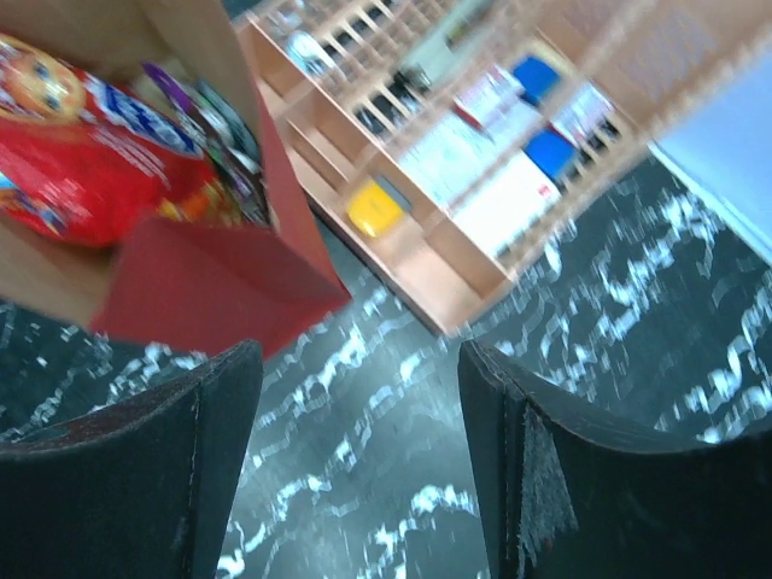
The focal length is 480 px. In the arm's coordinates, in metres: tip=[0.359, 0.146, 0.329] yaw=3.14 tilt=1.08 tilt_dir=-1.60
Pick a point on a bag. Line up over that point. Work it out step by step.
Bag: pixel (206, 291)
Where the gripper would land: (350, 375)
Offset right in the picture ≈ -0.081 m
Offset up in the picture ≈ 0.039 m
Picture right, in the arm's axes = (cos(yaw), sin(yaw)) = (cos(3.14), sin(3.14)) = (-1.000, 0.002)
Picture up, in the arm's axes = (-sin(yaw), cos(yaw)) = (-0.002, -1.000)
Move = offset right × picture right + offset up × picture up = -0.081 × (-1.000, 0.002) + 0.039 × (-0.002, -1.000) = (0.081, -0.039) m
Goal = tip + move = (0.359, 0.146) + (0.081, -0.039) = (0.440, 0.107) m
Distance to move = √(0.081² + (-0.039)²) = 0.090 m
Lined up to begin with (within 0.02 m)? 0.090 ≥ 0.02, so no
